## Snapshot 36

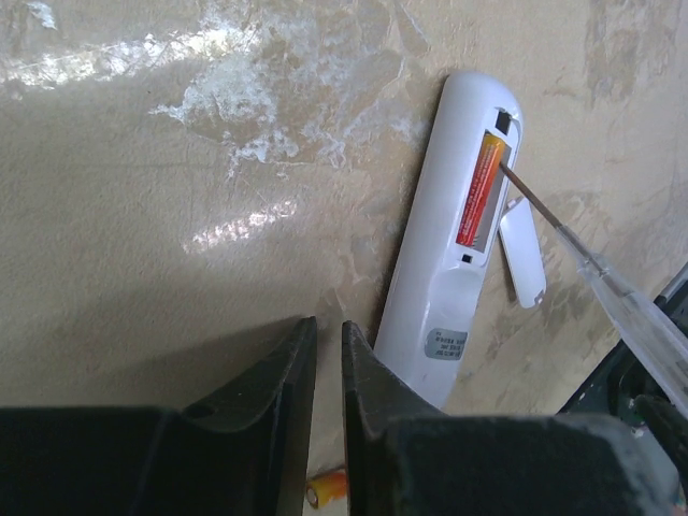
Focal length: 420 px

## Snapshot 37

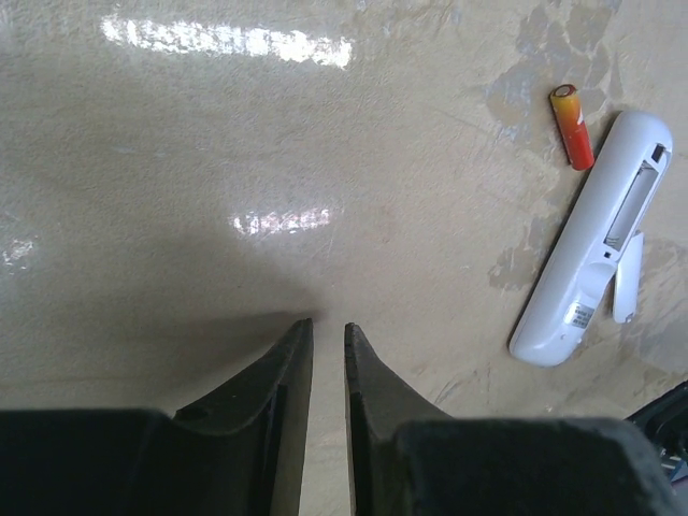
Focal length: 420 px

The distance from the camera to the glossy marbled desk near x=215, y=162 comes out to 0.122 m.
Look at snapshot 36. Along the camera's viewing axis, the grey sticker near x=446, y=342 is 0.169 m out.
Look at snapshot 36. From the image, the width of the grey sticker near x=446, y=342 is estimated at 0.012 m.
